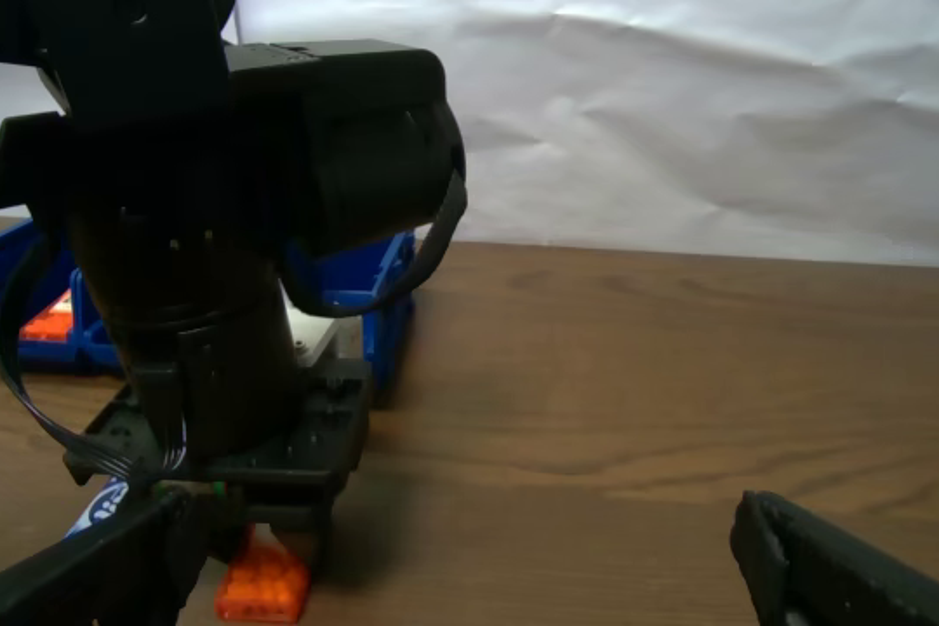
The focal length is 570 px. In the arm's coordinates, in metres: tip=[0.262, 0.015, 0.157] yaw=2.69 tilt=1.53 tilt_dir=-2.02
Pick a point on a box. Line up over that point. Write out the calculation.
Box: pixel (261, 583)
Spot straight below the gripper: below the picture
Offset right in the picture ≈ -0.094 m
Offset up in the picture ≈ 0.084 m
Picture right, in the arm's axes = (cos(yaw), sin(yaw)) = (cos(2.69), sin(2.69)) = (-0.900, 0.436)
Picture up, in the arm's axes = (-sin(yaw), cos(yaw)) = (-0.436, -0.900)
Move = offset right · picture right + offset up · picture up = -0.094 · (-0.900, 0.436) + 0.084 · (-0.436, -0.900) = (0.048, -0.117) m
New position = tip + move = (0.262, 0.015) + (0.048, -0.117) = (0.310, -0.102) m
Distance to move = √(0.048² + (-0.117)²) = 0.126 m
Lined up before moving (within 0.02 m)? 0.126 ≥ 0.02, so no
